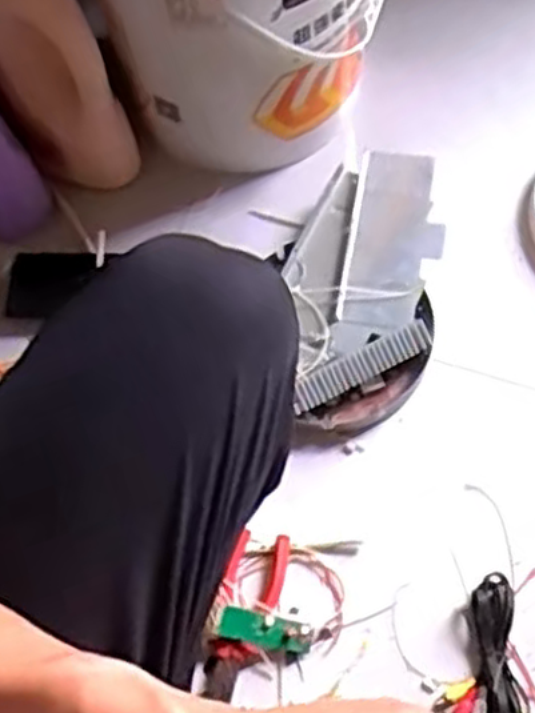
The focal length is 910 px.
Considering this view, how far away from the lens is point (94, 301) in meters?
0.467

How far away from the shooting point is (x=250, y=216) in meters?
0.971

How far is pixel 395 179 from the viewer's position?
3.023 feet

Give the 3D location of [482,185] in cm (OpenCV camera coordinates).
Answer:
(22.2, -17.7, 92.4)

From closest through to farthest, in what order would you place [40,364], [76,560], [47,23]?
[76,560] → [40,364] → [47,23]

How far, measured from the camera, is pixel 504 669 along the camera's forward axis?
0.742 metres

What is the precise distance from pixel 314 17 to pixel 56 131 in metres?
0.308

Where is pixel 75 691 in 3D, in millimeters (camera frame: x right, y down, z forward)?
(-72, 125, 348)

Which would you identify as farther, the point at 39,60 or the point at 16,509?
the point at 39,60

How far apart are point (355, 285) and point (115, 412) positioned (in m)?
0.499

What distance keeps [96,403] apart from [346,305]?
483mm

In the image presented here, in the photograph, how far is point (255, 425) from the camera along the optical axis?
0.462 meters

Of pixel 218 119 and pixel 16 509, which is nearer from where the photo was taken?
pixel 16 509

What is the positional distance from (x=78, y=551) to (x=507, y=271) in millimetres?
607

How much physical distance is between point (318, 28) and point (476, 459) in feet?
1.390

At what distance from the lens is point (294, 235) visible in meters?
0.934

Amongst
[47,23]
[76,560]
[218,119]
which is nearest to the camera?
[76,560]

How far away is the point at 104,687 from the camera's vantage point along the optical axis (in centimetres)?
34.9

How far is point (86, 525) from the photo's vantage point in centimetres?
41.5

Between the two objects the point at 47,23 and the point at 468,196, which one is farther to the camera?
the point at 468,196

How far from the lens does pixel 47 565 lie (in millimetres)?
409

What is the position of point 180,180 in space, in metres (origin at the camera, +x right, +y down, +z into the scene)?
(-0.095, -0.196, 0.997)

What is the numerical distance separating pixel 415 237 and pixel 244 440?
50.2 centimetres
